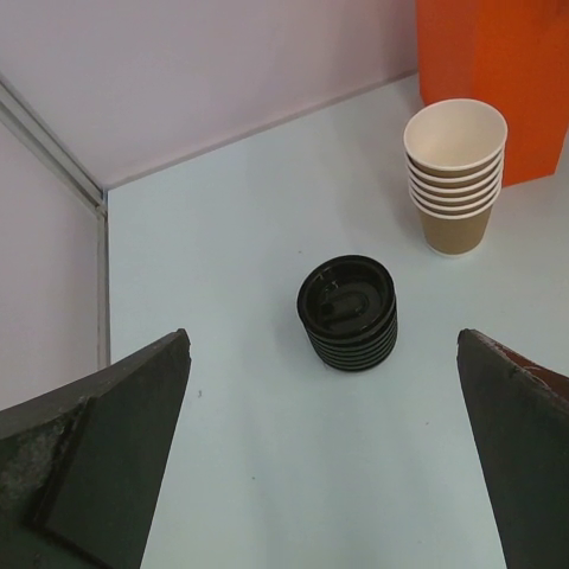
> Suppose the cup stays put and the gripper edges left from the camera's view. Does the gap between them shrink?
no
> Reading the photo left to right like a line of English text, do you come to the orange paper bag near (516, 56) before or after the photo's centre?
after
> Is a rightward sweep from the image centre the one that risks meeting the cup?
yes
